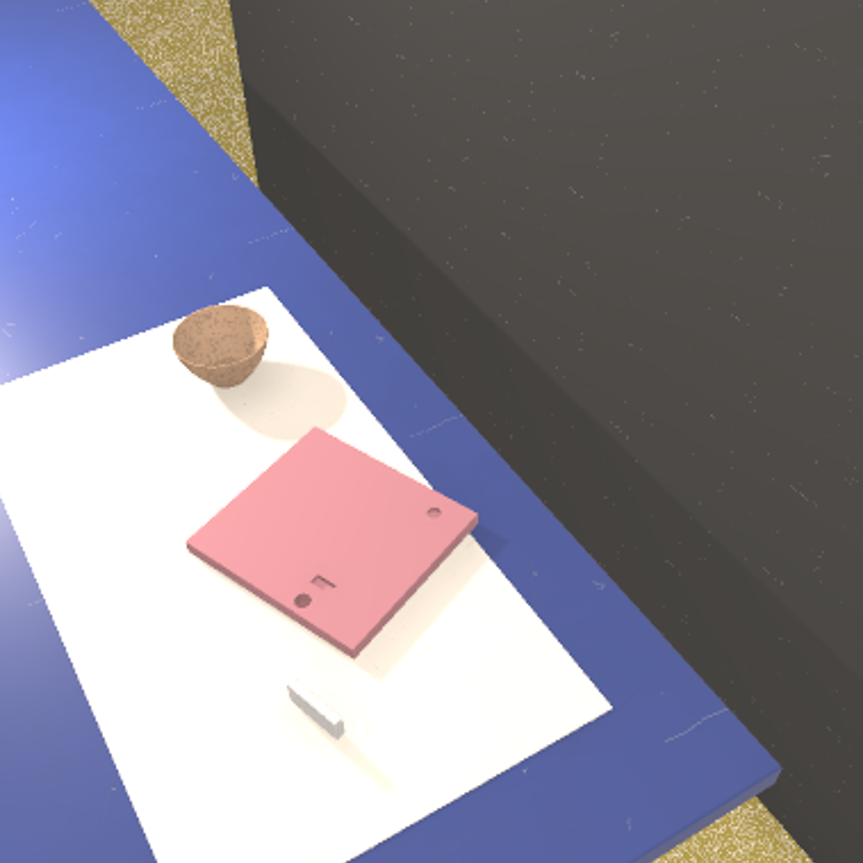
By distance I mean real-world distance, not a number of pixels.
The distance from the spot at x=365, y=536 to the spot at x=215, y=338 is 31 cm.
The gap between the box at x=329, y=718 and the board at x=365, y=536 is 5 cm.
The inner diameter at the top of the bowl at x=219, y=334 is 9 cm.
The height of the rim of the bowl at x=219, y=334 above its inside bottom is 5 cm.
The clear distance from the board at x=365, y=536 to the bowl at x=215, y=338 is 9 cm.
